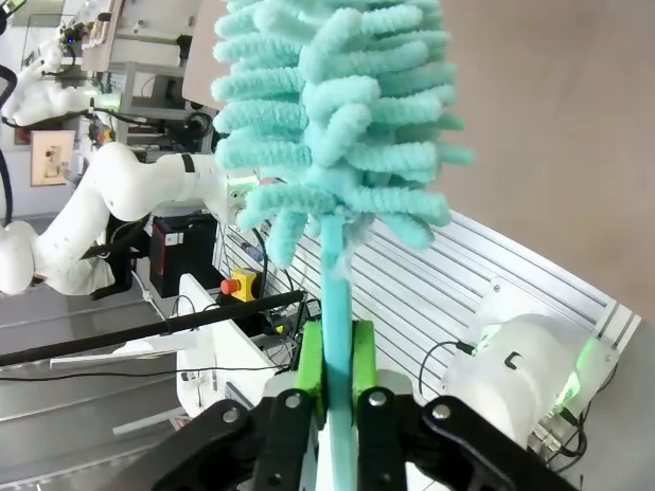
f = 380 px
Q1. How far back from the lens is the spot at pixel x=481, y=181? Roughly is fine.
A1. ~43cm.

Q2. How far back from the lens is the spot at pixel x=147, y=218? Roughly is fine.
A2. ~248cm.

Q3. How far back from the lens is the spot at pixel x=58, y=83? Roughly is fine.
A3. ~168cm.

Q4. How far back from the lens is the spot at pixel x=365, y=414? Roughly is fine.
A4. ~10cm.

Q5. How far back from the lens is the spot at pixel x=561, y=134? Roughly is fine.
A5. ~35cm.

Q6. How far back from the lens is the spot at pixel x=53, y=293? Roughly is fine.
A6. ~348cm.

